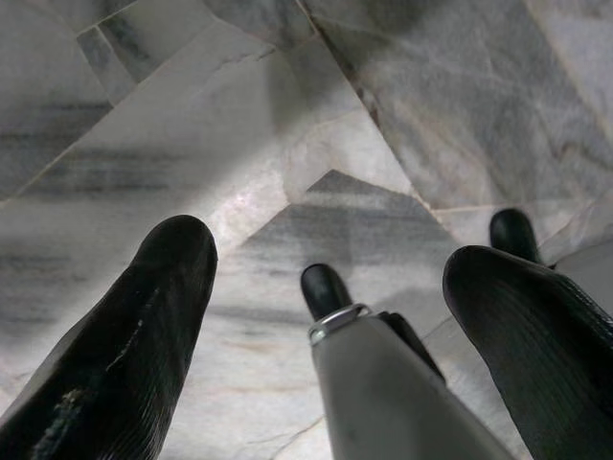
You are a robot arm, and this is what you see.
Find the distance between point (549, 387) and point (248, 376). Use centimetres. 63.8 centimetres
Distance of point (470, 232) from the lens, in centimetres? 64.2 centimetres
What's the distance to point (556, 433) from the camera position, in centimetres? 6.6 centimetres
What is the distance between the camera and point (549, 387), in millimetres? 67 millimetres
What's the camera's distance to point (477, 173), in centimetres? 63.8 centimetres
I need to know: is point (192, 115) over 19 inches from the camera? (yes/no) yes
